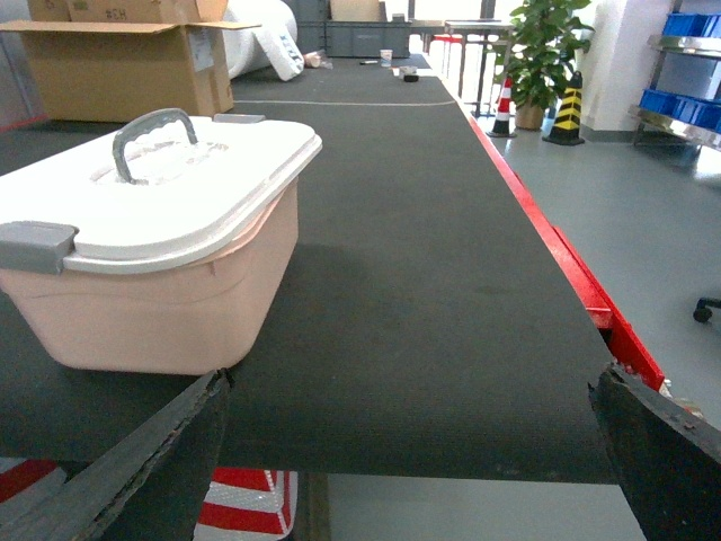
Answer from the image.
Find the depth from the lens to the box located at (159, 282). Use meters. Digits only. 0.331
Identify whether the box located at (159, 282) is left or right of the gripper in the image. left
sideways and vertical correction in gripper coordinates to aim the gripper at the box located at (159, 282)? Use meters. left: 0.165; down: 0.097
